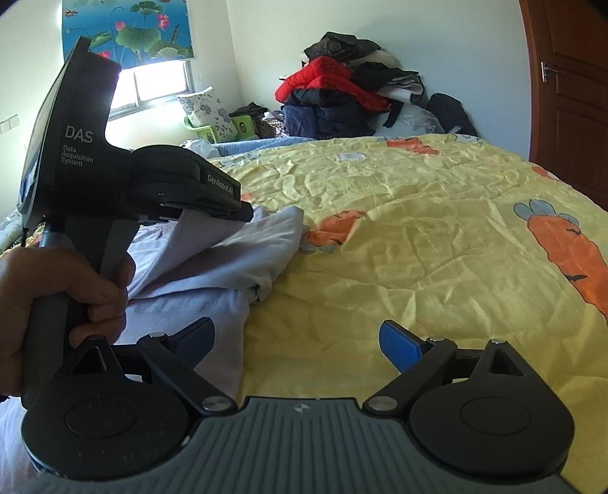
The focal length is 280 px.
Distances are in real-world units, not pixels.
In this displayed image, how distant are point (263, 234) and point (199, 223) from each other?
0.09m

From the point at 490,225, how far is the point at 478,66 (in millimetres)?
1869

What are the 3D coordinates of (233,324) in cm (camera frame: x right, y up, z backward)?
(-4.6, -4.9, -18.8)

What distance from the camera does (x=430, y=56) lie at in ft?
4.75

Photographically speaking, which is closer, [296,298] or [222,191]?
[222,191]

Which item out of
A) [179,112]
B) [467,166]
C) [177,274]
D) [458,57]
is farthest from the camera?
[179,112]

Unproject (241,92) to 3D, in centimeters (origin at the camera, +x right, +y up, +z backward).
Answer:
(-61.8, 171.1, -262.1)

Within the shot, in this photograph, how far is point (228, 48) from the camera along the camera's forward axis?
2315 mm

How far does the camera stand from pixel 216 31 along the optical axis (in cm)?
213.2

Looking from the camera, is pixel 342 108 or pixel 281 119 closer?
pixel 342 108

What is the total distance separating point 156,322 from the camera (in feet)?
0.67

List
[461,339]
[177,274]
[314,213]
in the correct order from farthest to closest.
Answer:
[314,213], [177,274], [461,339]

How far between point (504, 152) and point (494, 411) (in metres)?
0.64

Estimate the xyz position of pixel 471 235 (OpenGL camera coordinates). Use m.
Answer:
(0.171, 0.019, -0.246)

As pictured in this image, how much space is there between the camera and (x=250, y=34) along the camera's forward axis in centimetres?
214.7

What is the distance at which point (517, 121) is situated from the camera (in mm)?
1311

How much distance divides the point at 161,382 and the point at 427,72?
85.18 inches

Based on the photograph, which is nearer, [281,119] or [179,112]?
[281,119]

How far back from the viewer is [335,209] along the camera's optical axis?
33.9cm

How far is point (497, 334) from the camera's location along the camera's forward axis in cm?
14.6

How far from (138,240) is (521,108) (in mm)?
2124

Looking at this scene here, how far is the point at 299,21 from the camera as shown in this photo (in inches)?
71.21

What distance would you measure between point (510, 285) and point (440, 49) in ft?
6.62
